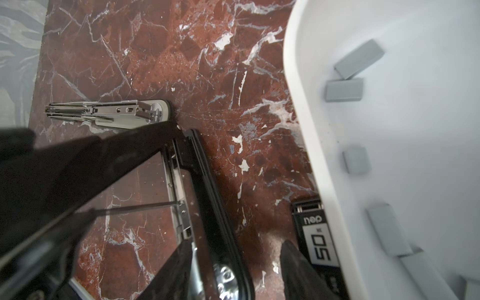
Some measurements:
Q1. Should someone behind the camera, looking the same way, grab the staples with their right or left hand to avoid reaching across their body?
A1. right

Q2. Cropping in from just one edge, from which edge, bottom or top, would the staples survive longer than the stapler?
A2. bottom

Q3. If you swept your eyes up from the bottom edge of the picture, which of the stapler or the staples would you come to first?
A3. the stapler

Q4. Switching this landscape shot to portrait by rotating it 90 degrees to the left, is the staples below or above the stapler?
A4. above

